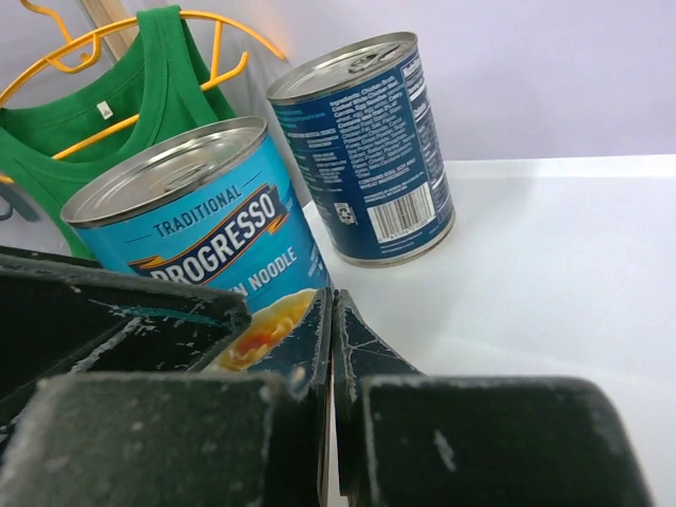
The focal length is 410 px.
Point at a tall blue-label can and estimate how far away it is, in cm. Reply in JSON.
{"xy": [353, 111], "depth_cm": 19.5}
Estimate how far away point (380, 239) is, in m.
0.238
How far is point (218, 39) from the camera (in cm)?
40.4
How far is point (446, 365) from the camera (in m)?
0.175
